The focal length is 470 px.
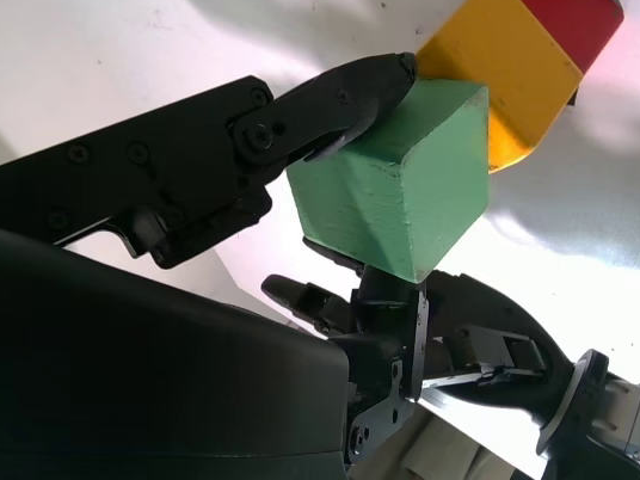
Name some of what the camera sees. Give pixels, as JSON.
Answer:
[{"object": "green block", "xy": [397, 183]}]

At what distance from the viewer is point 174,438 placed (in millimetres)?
63

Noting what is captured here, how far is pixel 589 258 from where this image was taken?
30.8 cm

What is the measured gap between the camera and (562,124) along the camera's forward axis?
0.25 m

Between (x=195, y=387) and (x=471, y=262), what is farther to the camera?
(x=471, y=262)

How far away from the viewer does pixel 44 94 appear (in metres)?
0.76

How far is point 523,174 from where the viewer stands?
0.29 meters

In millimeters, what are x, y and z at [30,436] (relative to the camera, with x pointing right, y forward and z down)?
(-32, 50, 21)

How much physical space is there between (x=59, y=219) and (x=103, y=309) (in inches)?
0.93

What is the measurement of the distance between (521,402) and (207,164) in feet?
0.84

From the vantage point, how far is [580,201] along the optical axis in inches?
10.94

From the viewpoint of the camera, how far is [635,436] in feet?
0.80

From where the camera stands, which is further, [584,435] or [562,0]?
[584,435]

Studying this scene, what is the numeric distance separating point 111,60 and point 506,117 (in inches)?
21.63

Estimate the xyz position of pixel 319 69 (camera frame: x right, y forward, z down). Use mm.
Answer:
(-1, 337, -123)

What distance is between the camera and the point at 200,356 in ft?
0.22

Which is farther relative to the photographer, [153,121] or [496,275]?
[496,275]

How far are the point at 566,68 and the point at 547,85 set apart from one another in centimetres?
1.1
